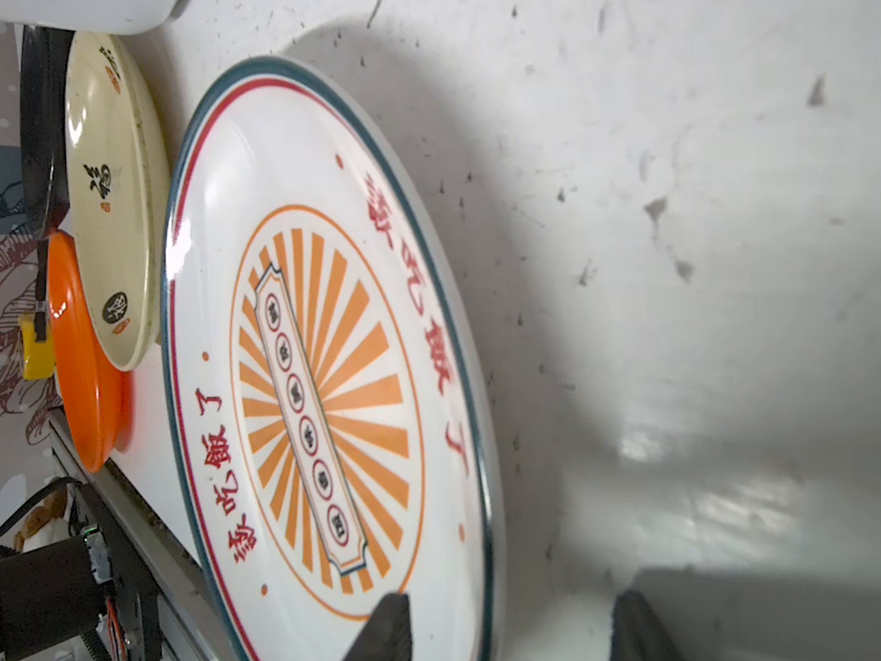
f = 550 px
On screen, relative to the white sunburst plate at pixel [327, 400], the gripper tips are lower.
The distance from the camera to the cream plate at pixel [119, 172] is 29 centimetres.
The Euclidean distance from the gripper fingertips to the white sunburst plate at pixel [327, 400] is 8 centimetres.
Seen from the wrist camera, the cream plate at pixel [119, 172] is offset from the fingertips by 21 centimetres to the left.
